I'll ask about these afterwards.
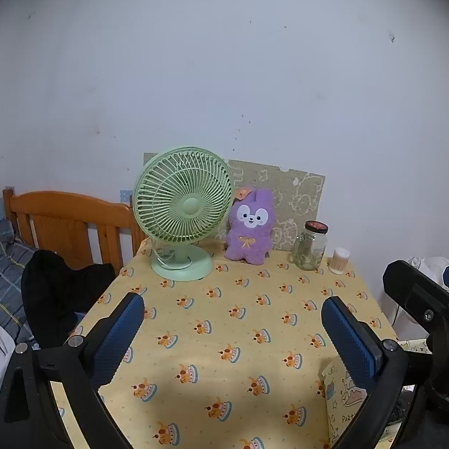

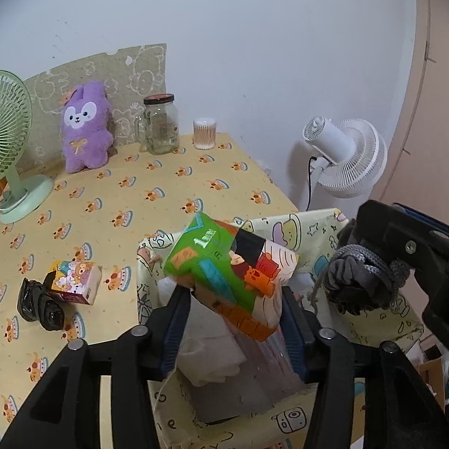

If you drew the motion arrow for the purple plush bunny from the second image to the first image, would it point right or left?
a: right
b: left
a
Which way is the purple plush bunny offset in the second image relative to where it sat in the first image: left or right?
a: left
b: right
a
